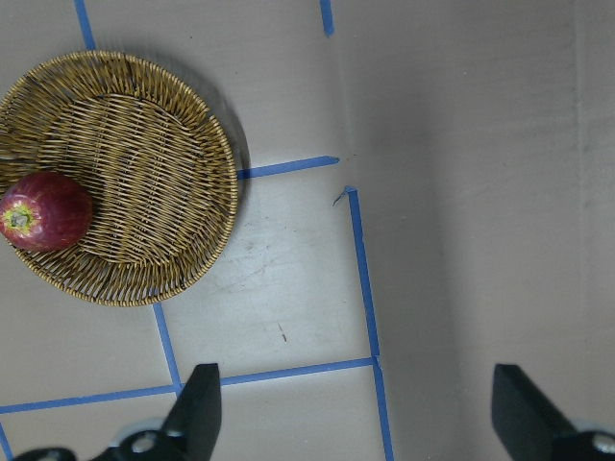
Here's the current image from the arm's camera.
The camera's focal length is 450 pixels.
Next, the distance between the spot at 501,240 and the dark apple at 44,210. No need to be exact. Approximately 46 cm.
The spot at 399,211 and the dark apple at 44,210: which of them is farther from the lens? The spot at 399,211.
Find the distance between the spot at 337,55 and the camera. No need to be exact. Approximately 45 cm.
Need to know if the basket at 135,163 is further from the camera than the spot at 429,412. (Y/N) N.
